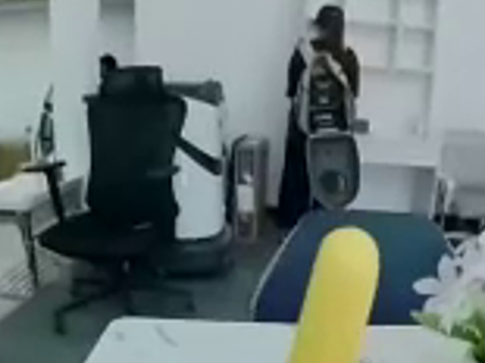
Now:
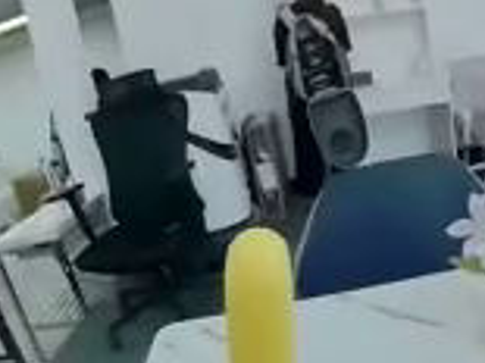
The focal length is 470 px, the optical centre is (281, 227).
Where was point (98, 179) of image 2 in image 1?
[81, 162]
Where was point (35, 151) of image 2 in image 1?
[25, 119]
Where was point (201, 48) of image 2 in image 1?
[211, 60]
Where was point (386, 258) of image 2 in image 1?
hidden
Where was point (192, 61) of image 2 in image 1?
[200, 70]
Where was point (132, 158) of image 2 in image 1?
[120, 149]
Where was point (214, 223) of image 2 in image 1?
[185, 231]
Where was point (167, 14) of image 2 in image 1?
[186, 19]
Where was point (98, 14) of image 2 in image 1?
[120, 2]
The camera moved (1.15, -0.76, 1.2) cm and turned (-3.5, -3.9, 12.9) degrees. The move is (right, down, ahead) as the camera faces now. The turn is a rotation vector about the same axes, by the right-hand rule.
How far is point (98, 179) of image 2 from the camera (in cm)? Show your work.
In image 1: (81, 162)
Lens distortion: too large to triangulate
Depth by eye: about 283.4 cm
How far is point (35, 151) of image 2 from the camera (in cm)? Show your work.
In image 1: (25, 119)
Lens distortion: too large to triangulate
Depth by eye: about 504.3 cm
